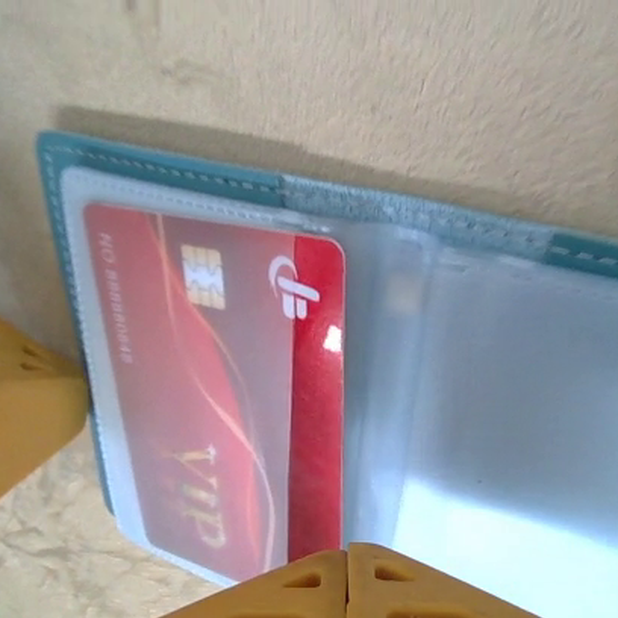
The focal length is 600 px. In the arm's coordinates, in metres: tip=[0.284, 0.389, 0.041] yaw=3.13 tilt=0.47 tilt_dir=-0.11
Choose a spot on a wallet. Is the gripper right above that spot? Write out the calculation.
Wallet: pixel (577, 420)
Where the gripper would land: (411, 488)
Gap right in the picture ≈ 0.028 m
Gap up in the picture ≈ 0.022 m
Picture right, in the arm's axes = (cos(yaw), sin(yaw)) = (cos(3.13), sin(3.13)) = (-1.000, 0.012)
Picture up, in the arm's axes = (-sin(yaw), cos(yaw)) = (-0.012, -1.000)
Move = gap right × picture right + gap up × picture up = 0.028 × (-1.000, 0.012) + 0.022 × (-0.012, -1.000) = (-0.028, -0.022) m
Target = tip + move = (0.284, 0.389) + (-0.028, -0.022) = (0.256, 0.367) m
Length of the move = √((-0.028)² + (-0.022)²) = 0.036 m
Lined up (within 0.02 m)? 0.036 ≥ 0.02, so no
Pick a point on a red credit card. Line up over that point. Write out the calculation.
Red credit card: pixel (223, 314)
Where the gripper would land: (411, 488)
Gap right in the picture ≈ -0.032 m
Gap up in the picture ≈ 0.034 m
Picture right, in the arm's axes = (cos(yaw), sin(yaw)) = (cos(3.13), sin(3.13)) = (-1.000, 0.012)
Picture up, in the arm's axes = (-sin(yaw), cos(yaw)) = (-0.012, -1.000)
Move = gap right × picture right + gap up × picture up = -0.032 × (-1.000, 0.012) + 0.034 × (-0.012, -1.000) = (0.032, -0.034) m
Target = tip + move = (0.284, 0.389) + (0.032, -0.034) = (0.316, 0.355) m
Length of the move = √(0.032² + (-0.034)²) = 0.047 m
Already lined up (within 0.02 m)? 0.047 ≥ 0.02, so no
